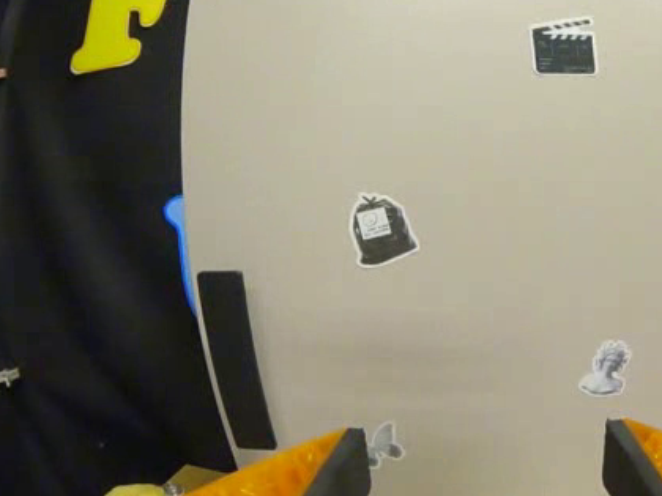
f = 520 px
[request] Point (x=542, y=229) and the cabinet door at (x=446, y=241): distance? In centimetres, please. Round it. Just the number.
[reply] 6
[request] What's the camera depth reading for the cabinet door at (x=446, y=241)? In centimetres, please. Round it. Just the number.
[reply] 29
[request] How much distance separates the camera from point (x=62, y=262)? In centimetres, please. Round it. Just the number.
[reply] 90
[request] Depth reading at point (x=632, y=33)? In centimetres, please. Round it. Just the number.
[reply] 26
